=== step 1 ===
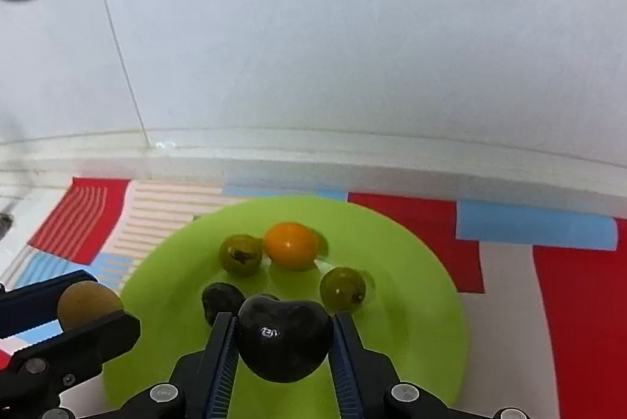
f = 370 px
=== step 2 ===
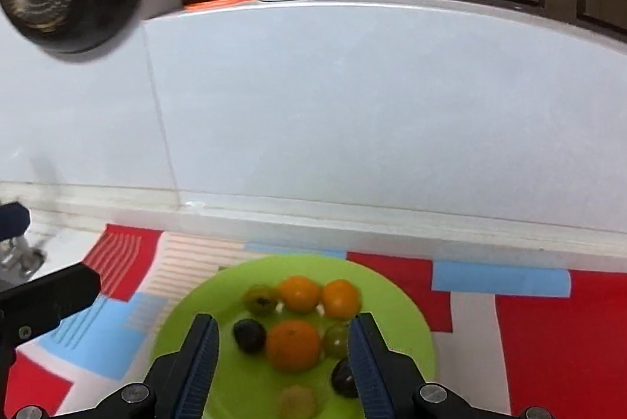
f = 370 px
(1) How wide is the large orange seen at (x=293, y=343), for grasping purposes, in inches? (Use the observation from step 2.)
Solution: 1.6 in.
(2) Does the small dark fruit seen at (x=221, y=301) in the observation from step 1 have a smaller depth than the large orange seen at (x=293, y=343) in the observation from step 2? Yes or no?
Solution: Yes.
